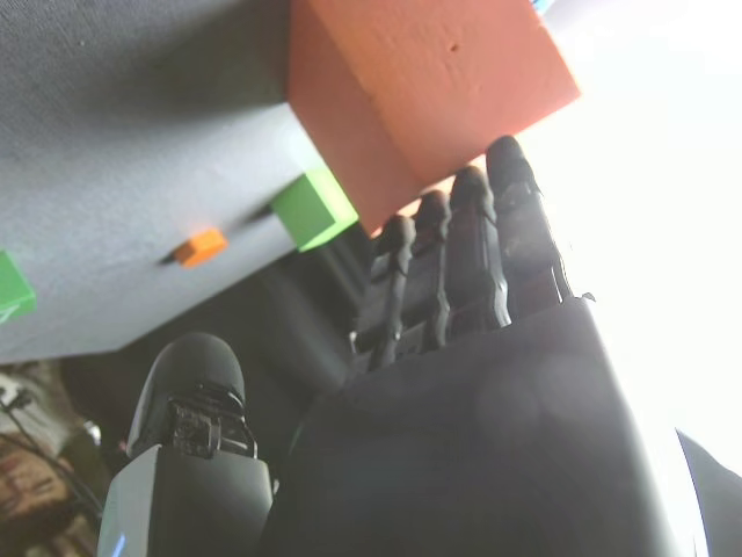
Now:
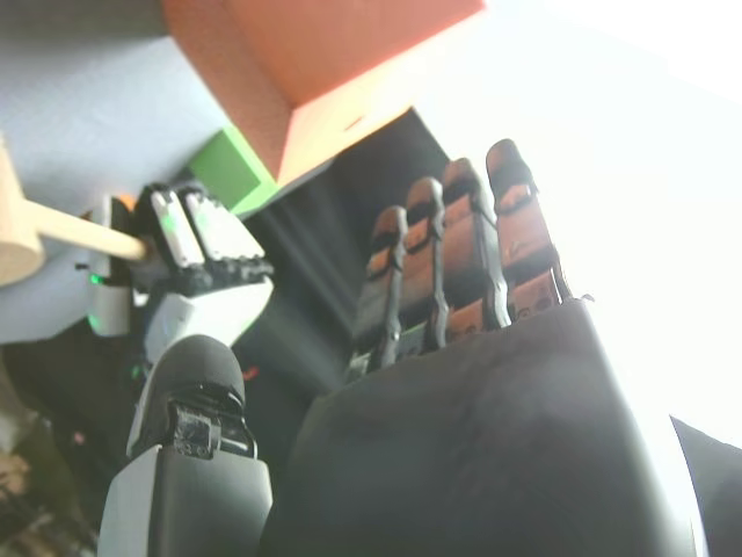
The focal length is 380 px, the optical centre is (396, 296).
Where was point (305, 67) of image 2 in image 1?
[434, 152]
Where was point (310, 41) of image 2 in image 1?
[438, 129]
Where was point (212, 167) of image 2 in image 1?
[290, 206]
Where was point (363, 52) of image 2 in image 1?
[481, 137]
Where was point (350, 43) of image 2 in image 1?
[470, 129]
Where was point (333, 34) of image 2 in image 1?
[457, 122]
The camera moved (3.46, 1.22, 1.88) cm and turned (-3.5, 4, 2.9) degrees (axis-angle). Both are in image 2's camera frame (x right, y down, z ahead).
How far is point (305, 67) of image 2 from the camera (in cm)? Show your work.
Match in image 1: (434, 152)
Lens distortion: small
With the camera's turn undone = (434, 152) rotated by (3.5, -4, -2.9) degrees = (400, 124)
Parallax in x = 400 - 305 = 95 px
Pixels from centre = 400 - 396 = 4 px
Depth = (focal length * move right - pixels from centre * move ahead) / parallax = (380 * 3.46 - 4 * 1.88) / 95 = (1314.8 - 7.52) / 95 = 1307.28 / 95 = 13.8 cm
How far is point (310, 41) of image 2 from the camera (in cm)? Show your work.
Match in image 1: (438, 129)
Lens distortion: small
With the camera's turn undone = (438, 129) rotated by (3.5, -4, -2.9) degrees = (403, 100)
Parallax in x = 403 - 310 = 93 px
Pixels from centre = 403 - 396 = 7 px
Depth = (focal length * move right - pixels from centre * move ahead) / parallax = (380 * 3.46 - 7 * 1.88) / 93 = (1314.8 - 13.16) / 93 = 1301.64 / 93 = 14.0 cm
